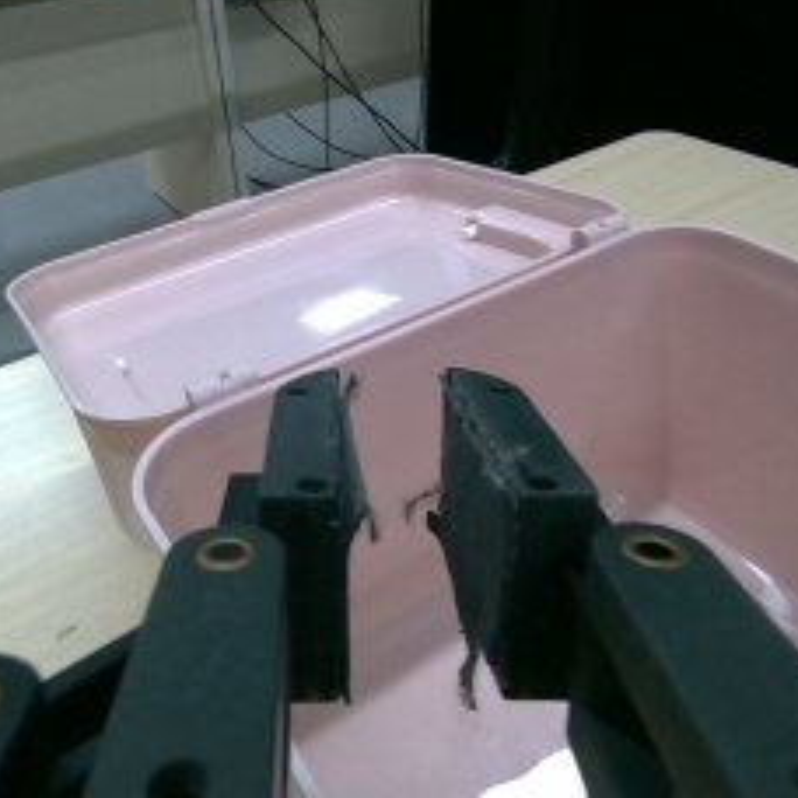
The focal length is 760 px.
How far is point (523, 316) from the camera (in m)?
0.250
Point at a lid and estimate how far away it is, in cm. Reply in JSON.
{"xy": [190, 309], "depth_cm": 33.4}
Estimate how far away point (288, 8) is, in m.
1.537
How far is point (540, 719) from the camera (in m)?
0.259
